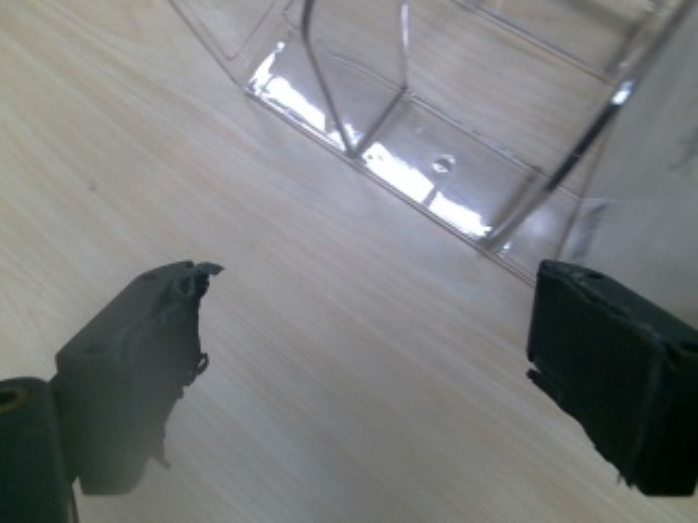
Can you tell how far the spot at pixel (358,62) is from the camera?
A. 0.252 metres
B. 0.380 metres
A
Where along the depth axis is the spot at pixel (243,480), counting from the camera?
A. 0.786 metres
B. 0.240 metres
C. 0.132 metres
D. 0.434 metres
B
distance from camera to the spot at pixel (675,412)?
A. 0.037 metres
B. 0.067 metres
B
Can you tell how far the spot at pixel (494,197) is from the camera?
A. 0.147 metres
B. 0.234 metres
B
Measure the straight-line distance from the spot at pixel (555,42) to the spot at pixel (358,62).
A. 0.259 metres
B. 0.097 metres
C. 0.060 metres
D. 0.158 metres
B
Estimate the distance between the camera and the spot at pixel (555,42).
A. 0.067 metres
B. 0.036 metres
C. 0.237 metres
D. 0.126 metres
C
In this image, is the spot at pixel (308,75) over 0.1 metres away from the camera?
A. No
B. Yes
B
